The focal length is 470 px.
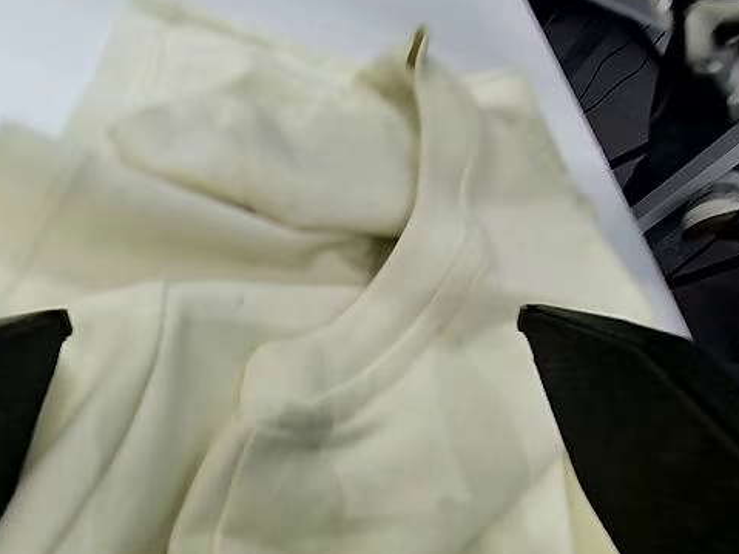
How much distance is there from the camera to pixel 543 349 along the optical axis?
9.5cm

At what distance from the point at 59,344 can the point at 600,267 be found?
217 millimetres

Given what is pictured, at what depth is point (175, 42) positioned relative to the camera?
22.5 cm

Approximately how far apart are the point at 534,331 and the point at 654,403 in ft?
0.11

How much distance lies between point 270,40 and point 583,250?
191mm

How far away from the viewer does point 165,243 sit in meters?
0.15

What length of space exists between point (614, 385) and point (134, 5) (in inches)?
10.51

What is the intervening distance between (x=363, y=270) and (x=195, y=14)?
0.17m

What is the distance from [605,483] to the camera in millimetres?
75

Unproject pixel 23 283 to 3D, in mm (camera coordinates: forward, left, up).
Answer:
(126, 99, -2)

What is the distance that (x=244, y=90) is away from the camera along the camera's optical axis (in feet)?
0.70

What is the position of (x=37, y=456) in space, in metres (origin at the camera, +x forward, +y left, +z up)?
(0.080, 0.061, -0.033)

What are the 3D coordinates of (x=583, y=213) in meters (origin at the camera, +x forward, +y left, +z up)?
(0.255, -0.110, 0.032)

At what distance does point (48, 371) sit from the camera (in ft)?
0.28

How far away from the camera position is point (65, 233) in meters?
0.14

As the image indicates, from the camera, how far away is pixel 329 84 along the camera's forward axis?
24.4 cm

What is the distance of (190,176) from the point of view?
0.542ft
